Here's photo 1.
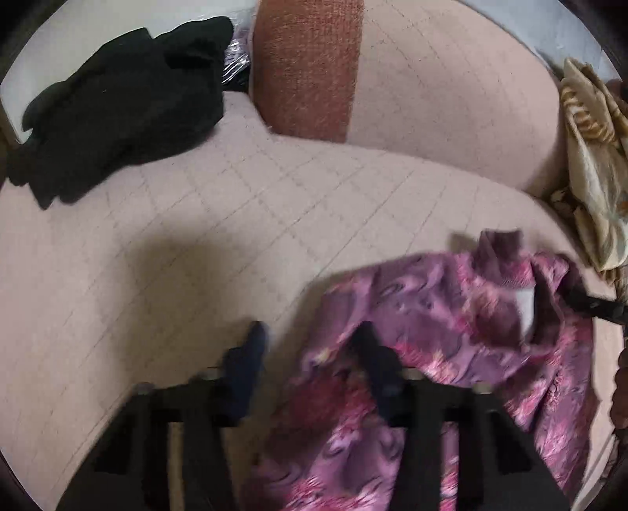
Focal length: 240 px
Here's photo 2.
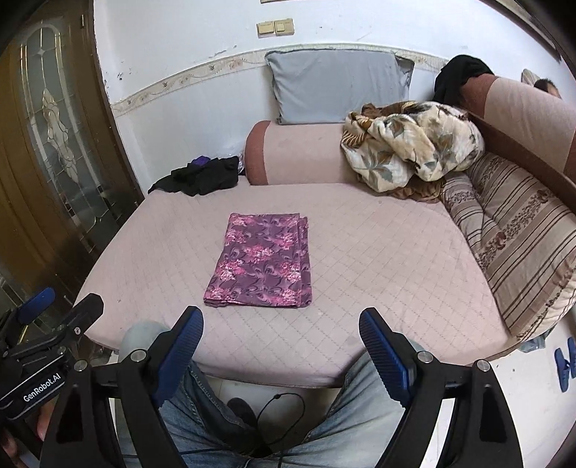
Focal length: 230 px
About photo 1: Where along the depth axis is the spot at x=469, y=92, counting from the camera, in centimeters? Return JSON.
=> {"result_cm": 17.1}
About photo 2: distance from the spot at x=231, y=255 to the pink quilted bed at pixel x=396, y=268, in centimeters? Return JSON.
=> {"result_cm": 42.7}
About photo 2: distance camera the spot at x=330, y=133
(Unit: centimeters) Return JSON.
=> {"result_cm": 83.4}
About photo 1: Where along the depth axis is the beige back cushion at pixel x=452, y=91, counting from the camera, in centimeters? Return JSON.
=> {"result_cm": 17.2}
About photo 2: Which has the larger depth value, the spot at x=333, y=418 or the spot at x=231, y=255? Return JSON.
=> {"result": "spot at x=231, y=255"}
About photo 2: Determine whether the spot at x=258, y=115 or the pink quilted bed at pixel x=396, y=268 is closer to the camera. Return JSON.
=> {"result": "pink quilted bed at pixel x=396, y=268"}
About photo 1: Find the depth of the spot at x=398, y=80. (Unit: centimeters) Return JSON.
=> {"result_cm": 16.9}
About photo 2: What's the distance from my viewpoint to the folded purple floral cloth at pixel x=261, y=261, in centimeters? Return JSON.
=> {"result_cm": 56.2}
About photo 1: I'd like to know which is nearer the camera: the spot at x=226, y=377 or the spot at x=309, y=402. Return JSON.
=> {"result": "spot at x=226, y=377"}
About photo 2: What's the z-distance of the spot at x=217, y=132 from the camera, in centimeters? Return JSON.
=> {"result_cm": 106.0}
